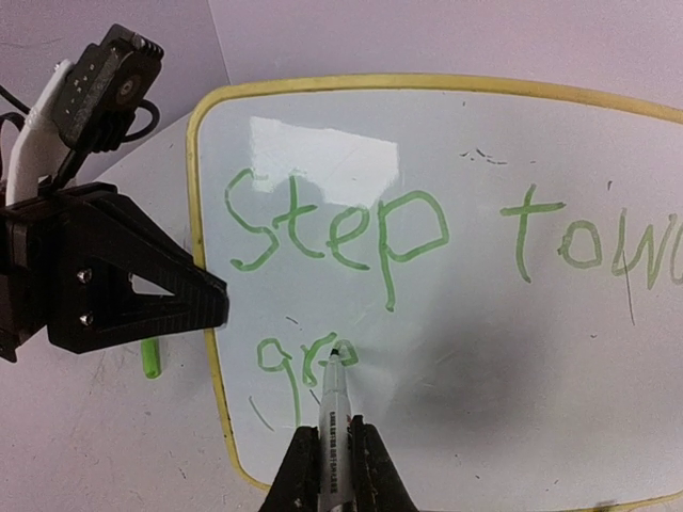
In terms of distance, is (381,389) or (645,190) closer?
(645,190)

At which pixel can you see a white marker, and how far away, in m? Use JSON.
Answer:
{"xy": [334, 411], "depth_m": 0.105}

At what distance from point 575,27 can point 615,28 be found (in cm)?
5.3

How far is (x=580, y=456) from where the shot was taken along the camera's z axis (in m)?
0.130

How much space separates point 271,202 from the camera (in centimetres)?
13.6

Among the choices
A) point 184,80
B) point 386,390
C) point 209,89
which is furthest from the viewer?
point 209,89

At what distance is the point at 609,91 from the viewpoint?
35.2cm

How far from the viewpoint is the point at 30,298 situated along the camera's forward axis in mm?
117

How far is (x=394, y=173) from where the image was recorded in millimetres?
123

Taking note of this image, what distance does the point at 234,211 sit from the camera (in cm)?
14.1

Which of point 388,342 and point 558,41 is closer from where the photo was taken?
point 388,342

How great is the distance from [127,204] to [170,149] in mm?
472

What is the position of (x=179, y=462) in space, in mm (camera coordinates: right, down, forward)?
(-110, 150, 221)

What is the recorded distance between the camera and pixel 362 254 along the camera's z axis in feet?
0.436

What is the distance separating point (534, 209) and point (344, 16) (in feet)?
1.754

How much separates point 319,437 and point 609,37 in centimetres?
51.5

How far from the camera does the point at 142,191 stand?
0.487 m

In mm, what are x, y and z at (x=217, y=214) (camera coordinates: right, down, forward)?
(-46, -16, 143)
